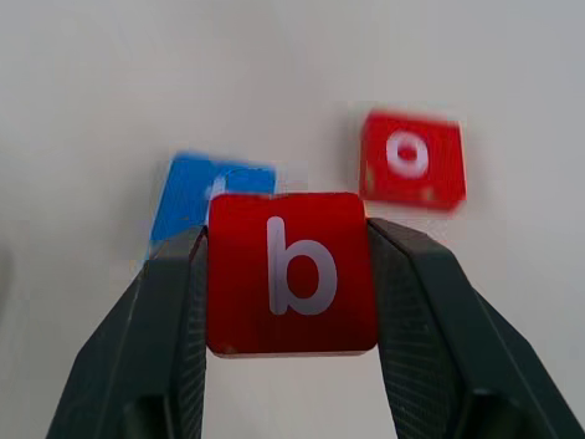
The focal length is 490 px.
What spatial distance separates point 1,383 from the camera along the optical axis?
0.123m

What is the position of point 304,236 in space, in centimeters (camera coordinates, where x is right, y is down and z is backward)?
(0.2, 0.3, -10.1)

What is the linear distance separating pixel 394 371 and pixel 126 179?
102 millimetres

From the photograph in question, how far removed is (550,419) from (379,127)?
0.389 ft

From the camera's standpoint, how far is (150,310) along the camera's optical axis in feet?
0.220

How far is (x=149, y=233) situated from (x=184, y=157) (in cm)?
2.6

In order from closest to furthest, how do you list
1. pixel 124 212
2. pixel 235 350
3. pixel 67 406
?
pixel 67 406 → pixel 235 350 → pixel 124 212

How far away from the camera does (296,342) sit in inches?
3.70

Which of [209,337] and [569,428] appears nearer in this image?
[569,428]

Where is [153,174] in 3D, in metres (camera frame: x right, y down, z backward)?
(-0.044, -0.014, -0.152)

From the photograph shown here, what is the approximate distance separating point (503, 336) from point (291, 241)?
46mm

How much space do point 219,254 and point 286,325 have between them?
0.064 ft

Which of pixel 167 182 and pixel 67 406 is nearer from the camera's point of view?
pixel 67 406

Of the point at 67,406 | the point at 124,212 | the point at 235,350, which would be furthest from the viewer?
the point at 124,212

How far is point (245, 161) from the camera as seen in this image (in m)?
0.158

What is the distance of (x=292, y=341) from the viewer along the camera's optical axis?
94 mm

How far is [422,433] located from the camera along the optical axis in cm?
7.1

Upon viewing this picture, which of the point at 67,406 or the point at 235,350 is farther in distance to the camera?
the point at 235,350

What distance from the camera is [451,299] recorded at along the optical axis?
69 millimetres

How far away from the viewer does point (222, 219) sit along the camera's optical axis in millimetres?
102

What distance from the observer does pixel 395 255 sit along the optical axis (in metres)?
0.084

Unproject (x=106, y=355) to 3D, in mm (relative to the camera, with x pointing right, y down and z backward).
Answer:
(-24, 18, -63)
